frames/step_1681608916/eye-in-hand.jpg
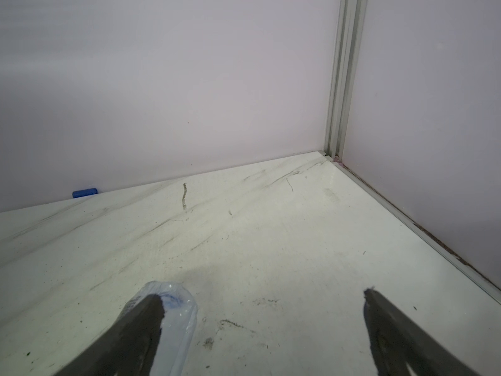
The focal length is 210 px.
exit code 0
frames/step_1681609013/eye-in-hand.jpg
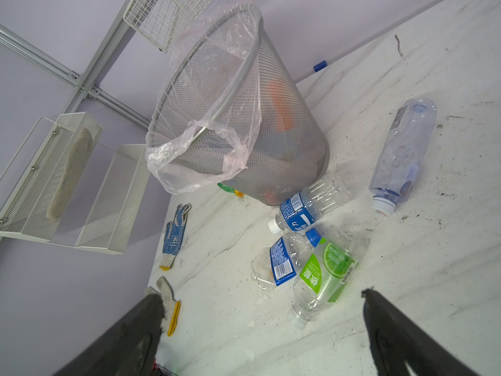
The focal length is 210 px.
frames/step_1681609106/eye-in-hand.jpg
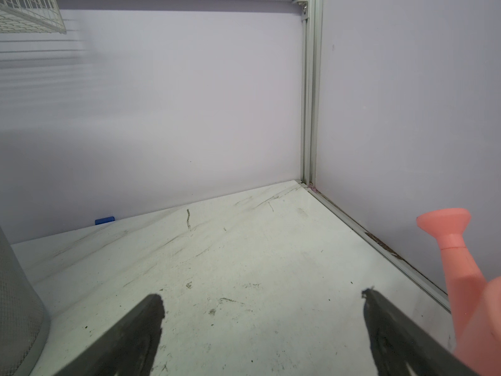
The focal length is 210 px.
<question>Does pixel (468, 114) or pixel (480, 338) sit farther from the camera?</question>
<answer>pixel (468, 114)</answer>
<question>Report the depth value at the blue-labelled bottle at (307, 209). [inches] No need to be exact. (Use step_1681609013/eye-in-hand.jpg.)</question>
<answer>15 inches</answer>
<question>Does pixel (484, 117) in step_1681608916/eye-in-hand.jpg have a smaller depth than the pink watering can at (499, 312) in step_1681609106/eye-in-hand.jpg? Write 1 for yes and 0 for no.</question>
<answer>0</answer>
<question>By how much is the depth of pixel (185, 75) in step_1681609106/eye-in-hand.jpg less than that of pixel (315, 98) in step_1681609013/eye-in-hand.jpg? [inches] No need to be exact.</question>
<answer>4 inches</answer>
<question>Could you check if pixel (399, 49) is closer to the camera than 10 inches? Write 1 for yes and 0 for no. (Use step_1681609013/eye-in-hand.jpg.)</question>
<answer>0</answer>
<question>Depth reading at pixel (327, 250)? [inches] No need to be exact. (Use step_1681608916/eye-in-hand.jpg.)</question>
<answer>10 inches</answer>
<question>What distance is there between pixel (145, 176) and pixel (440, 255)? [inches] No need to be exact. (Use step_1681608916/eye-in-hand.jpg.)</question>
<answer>18 inches</answer>
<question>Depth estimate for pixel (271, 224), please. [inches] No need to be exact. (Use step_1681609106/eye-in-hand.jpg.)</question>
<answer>16 inches</answer>
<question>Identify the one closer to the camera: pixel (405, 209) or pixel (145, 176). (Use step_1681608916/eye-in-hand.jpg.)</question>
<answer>pixel (405, 209)</answer>
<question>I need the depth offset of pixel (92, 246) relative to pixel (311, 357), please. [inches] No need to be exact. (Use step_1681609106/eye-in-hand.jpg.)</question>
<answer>7 inches</answer>
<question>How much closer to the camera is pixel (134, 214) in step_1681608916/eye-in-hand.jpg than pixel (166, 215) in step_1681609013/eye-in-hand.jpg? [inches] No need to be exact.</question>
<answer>22 inches</answer>
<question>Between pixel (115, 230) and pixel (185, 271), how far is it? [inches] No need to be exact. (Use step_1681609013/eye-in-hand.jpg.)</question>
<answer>9 inches</answer>
